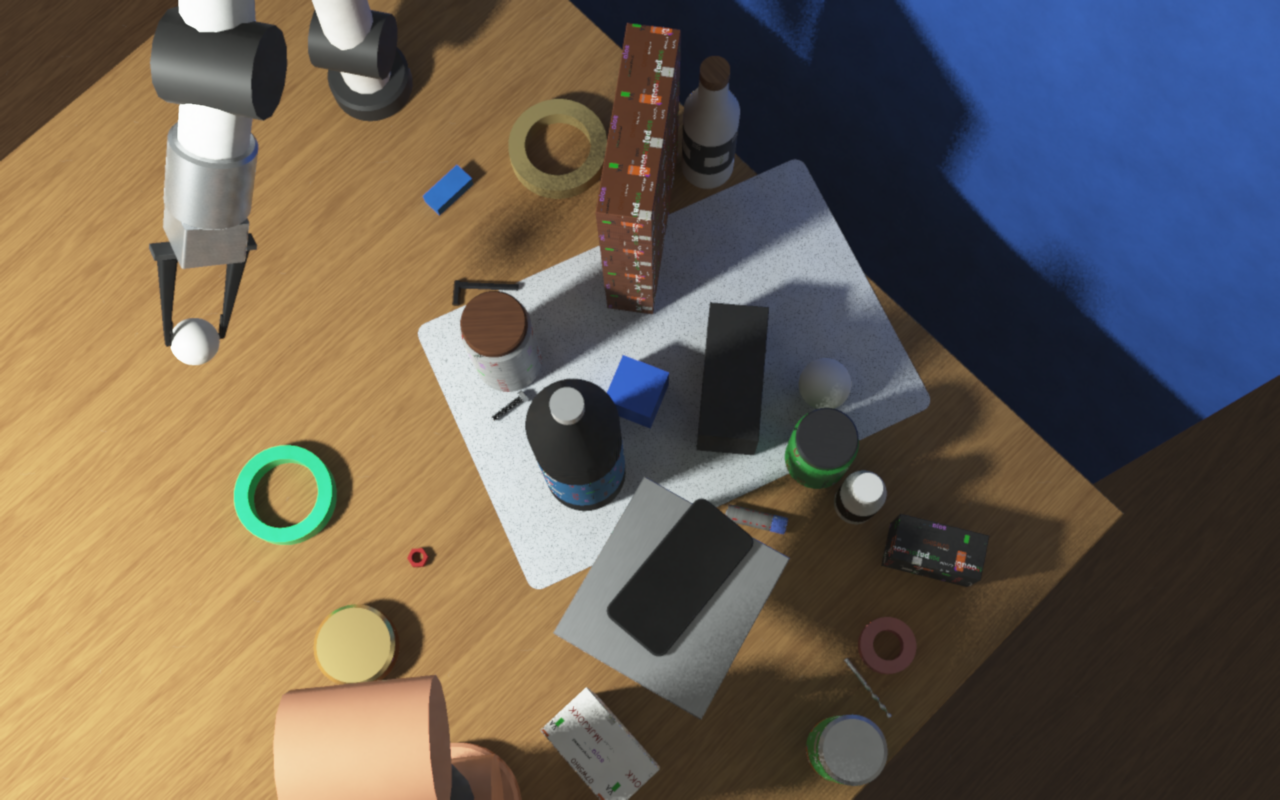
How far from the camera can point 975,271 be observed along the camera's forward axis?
1842mm

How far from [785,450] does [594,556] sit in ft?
0.778

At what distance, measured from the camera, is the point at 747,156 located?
2.182 metres

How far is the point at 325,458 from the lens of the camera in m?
1.502

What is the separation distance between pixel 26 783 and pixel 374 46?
85.8 cm

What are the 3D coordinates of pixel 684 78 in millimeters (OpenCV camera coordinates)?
(70, -505, 2145)

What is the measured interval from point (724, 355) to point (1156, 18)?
20.67 inches

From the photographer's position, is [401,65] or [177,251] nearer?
[177,251]

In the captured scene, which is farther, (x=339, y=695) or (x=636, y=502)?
(x=636, y=502)

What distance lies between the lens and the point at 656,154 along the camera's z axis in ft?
4.166

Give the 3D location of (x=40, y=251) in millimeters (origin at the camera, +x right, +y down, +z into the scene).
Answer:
(-688, -170, 1565)

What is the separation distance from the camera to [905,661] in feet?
4.662

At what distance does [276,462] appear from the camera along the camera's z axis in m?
1.488

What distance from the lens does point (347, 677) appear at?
4.625 feet

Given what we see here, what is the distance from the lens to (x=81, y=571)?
1.475 meters

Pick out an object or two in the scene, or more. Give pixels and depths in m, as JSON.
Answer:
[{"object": "box", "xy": [733, 379], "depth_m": 1.435}]

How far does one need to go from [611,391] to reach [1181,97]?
0.626m

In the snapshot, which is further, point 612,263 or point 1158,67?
point 612,263
